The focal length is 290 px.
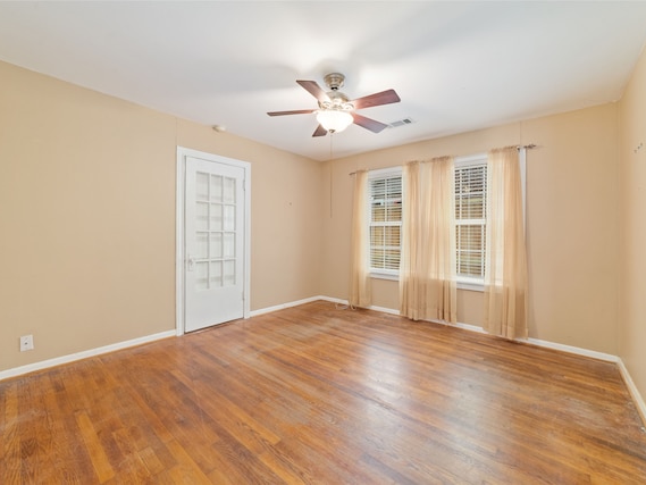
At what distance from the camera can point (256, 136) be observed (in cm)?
421

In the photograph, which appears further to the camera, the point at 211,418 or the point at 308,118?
the point at 308,118

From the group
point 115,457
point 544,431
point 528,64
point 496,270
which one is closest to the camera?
point 115,457

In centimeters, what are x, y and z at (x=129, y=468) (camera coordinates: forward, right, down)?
(152, -105, 123)

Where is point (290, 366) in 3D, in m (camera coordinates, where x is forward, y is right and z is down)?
(2.80, -0.33, 1.21)

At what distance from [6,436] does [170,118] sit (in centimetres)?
322

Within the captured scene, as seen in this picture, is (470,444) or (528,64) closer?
(470,444)

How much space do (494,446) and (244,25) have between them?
3161 millimetres

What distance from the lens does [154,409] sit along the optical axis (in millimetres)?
2050

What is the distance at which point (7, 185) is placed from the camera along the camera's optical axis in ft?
7.71

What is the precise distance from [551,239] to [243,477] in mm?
3808

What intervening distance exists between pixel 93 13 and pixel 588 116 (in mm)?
4563

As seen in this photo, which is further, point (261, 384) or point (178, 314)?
point (178, 314)

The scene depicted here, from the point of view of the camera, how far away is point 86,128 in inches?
110

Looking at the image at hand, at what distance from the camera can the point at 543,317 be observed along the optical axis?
3.46 meters

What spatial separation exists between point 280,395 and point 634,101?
150 inches

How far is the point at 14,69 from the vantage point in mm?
2374

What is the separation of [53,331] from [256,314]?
240cm

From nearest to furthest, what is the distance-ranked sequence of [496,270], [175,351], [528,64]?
[528,64] → [175,351] → [496,270]

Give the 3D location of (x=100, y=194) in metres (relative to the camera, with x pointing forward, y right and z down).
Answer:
(2.89, -2.31, -0.49)

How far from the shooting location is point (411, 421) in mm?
2006

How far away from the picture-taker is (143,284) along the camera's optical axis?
322cm

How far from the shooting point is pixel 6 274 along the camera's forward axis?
92.5 inches
